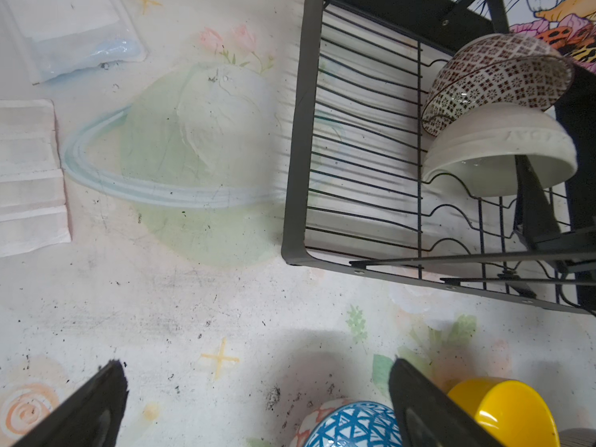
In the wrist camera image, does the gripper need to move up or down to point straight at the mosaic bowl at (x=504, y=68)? up
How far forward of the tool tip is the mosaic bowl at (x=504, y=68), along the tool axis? 21.1 cm
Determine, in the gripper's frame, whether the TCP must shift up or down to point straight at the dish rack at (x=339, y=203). down
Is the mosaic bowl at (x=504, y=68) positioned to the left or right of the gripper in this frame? right
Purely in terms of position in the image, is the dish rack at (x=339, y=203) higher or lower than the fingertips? higher
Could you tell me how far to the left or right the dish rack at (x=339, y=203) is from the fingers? right 8.9 cm
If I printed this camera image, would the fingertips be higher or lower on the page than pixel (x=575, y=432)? higher
